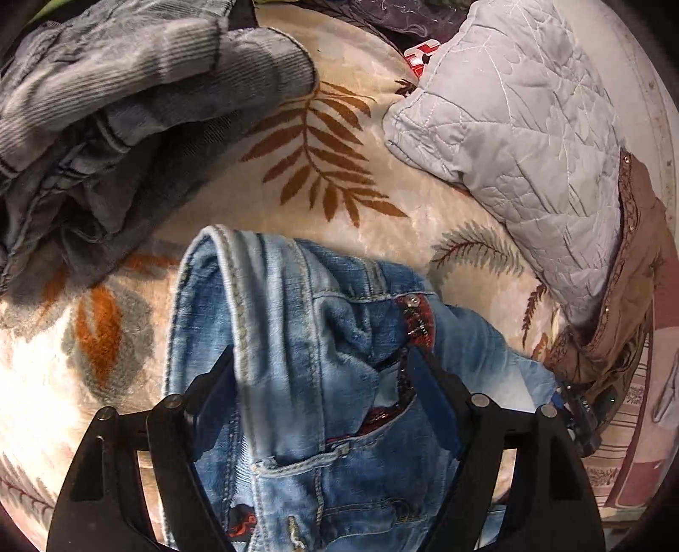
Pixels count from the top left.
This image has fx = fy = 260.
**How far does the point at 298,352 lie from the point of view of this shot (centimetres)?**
10.8cm.

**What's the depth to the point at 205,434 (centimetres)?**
6.6cm.

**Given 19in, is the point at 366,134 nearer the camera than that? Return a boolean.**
True

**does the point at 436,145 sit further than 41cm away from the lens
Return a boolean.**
False

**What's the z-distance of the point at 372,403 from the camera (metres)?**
0.132m.

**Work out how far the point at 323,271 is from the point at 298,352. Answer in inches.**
1.6in.

